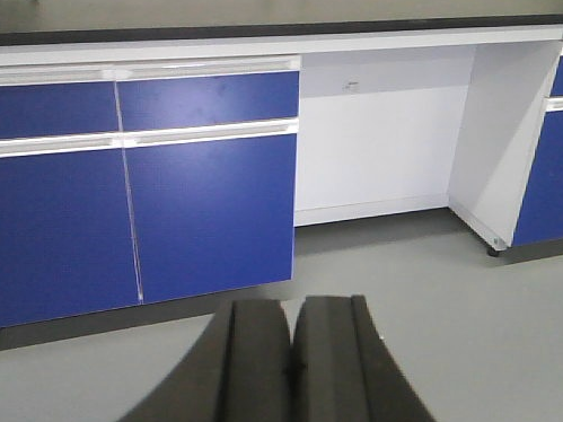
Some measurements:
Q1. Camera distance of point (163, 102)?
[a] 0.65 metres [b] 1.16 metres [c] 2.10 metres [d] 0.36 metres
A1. b

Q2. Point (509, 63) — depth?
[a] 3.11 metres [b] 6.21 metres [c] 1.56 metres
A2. c

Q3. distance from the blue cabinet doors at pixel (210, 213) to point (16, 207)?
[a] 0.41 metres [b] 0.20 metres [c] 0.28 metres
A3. a

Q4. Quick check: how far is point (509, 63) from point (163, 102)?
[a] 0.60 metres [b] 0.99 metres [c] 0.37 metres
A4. b

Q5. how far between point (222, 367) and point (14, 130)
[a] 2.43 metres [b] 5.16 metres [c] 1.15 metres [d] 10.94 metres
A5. c

